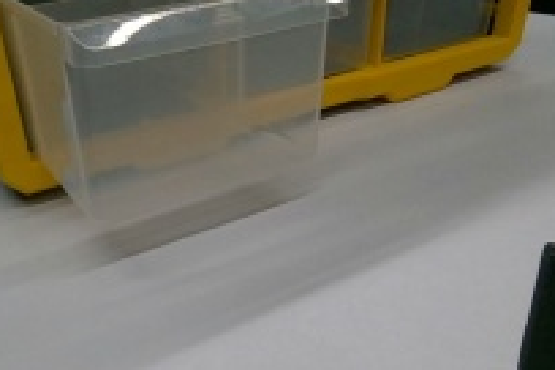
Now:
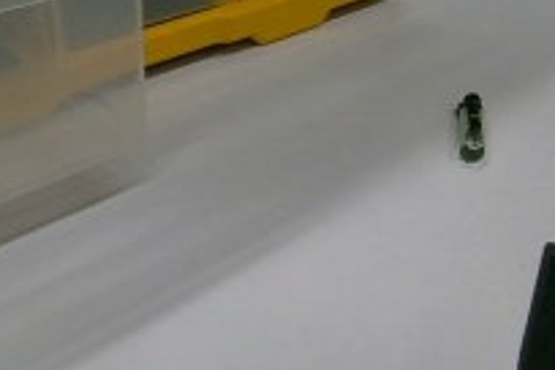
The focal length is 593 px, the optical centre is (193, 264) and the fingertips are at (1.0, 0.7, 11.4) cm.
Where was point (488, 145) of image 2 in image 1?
out of view
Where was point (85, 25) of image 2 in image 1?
[270, 68]
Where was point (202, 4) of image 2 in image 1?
[343, 67]
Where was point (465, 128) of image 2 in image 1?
out of view
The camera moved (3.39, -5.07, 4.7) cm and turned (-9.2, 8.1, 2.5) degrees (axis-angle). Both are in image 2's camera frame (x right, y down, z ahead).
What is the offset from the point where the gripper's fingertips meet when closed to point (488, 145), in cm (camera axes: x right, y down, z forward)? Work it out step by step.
In image 1: out of view, so can't triangulate
Estimated depth ≈ 26.7 cm
Right of the camera = (x - centre x) · depth / focal length = (488 - 193) · 26.7 / 593 = 13.3 cm
Down from the camera = (y - centre y) · depth / focal length = (145 - 264) · 26.7 / 593 = -5.4 cm
Offset = (right, down, depth) - fingertips = (13.3, -5.4, 26.7) - (1.0, 0.7, 11.4) = (12.3, -6.1, 15.3) cm
Between the fingers? no
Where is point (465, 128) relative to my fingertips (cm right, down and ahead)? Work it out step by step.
In image 1: out of view, so can't triangulate
Estimated depth ≈ 27.0 cm
Right of the camera ≈ 12.5 cm
Down from the camera ≈ -6.3 cm
Offset = (right, down, depth) - fingertips = (12.5, -6.3, 27.0) - (1.0, 0.7, 11.4) = (11.5, -7.0, 15.6) cm
Between the fingers? no
